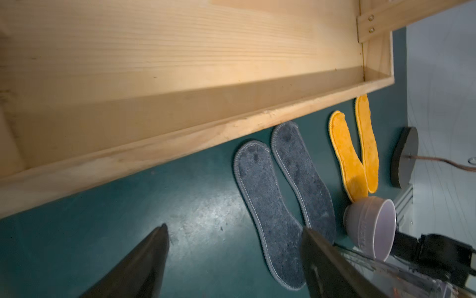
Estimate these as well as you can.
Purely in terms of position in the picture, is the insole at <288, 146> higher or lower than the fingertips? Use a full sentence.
In the picture, the insole at <288, 146> appears higher than the fingertips.

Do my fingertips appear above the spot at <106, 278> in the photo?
Yes.

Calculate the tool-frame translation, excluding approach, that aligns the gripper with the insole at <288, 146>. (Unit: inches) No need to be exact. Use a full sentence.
The sideways and vertical offset from the gripper's axis to the insole at <288, 146> is 3 inches right and 1 inch down.

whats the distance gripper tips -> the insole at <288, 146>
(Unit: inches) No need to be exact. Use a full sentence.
Measured from the fingertips, the insole at <288, 146> is 7 inches away.

